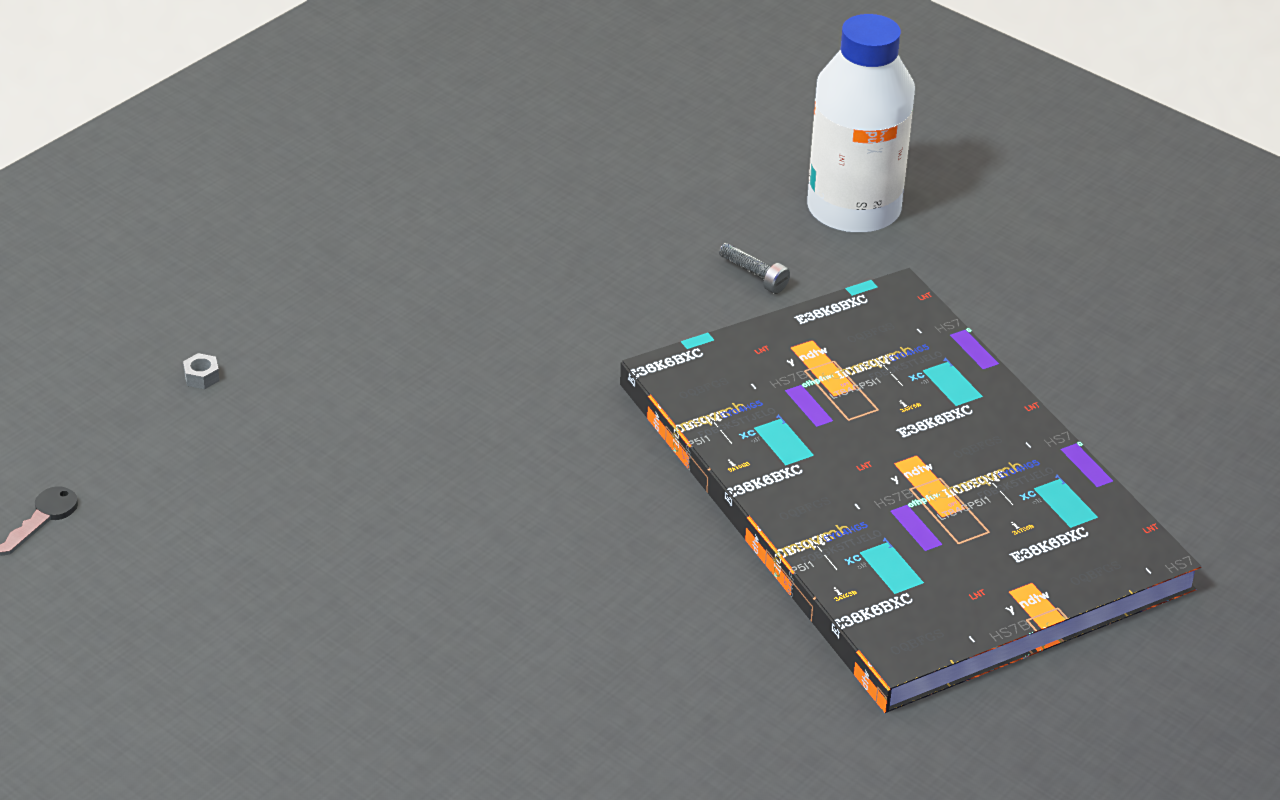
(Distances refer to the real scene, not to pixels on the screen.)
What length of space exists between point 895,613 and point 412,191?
1.334 ft

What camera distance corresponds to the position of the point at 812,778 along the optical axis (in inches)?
44.72

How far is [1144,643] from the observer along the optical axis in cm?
120.2

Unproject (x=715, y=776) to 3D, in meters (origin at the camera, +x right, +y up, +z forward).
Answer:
(0.032, -0.160, 1.135)

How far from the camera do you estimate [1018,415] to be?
129.5cm

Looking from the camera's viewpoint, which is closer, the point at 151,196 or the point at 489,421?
the point at 489,421

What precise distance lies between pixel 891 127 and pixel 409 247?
10.26 inches

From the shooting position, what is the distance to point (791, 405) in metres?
1.30

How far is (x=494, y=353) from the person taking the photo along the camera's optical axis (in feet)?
4.41

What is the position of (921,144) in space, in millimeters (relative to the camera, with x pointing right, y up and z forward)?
(157, 143, 1493)

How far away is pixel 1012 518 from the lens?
1239 millimetres

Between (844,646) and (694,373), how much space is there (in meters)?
0.19

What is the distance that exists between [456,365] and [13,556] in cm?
24.2

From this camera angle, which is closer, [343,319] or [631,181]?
[343,319]

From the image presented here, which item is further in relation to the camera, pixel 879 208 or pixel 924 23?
pixel 924 23

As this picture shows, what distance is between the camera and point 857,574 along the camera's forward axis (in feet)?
3.96

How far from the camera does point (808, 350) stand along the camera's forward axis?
4.358 feet
